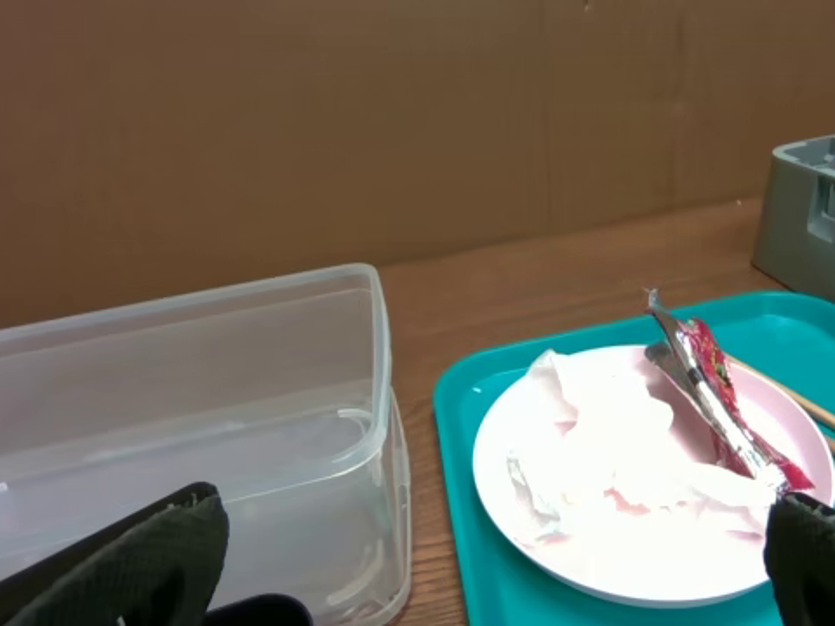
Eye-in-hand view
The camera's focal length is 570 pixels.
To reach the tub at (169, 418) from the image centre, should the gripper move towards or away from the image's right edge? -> Away from.
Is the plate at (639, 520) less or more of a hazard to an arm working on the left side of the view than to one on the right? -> Less.
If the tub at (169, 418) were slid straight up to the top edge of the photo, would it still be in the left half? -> Yes.
